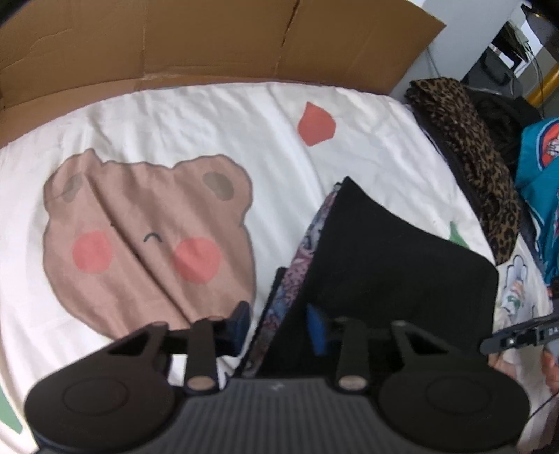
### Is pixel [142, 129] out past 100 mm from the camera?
Yep.

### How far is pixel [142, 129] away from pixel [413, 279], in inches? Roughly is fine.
12 in.

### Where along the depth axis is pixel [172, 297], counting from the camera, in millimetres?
172 mm.

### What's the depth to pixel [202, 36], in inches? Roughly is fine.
10 in.

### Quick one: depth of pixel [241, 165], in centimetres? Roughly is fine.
24 cm.

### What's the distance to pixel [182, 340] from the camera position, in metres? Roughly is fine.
0.09 m.

